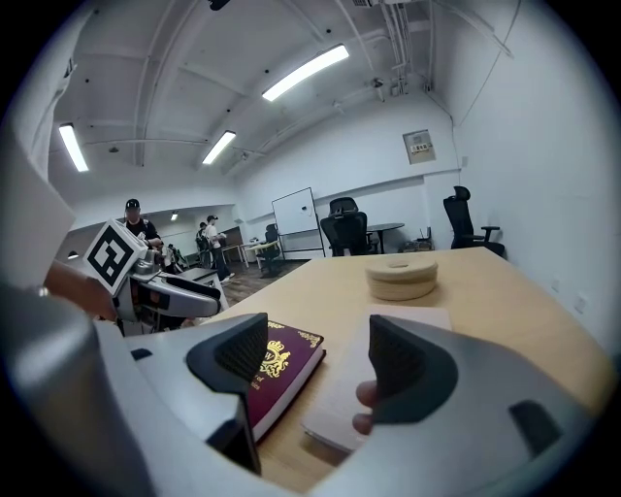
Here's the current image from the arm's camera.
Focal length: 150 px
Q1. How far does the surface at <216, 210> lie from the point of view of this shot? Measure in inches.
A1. ~174.6 in.

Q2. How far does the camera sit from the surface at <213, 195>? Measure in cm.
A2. ~367.7 cm.

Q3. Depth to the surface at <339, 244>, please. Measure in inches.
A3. ~62.4 in.

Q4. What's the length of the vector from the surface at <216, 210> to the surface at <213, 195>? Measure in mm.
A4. ~907 mm.

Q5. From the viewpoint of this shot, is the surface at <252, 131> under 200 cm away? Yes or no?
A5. No.

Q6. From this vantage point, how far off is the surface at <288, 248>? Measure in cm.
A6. ~375.7 cm.

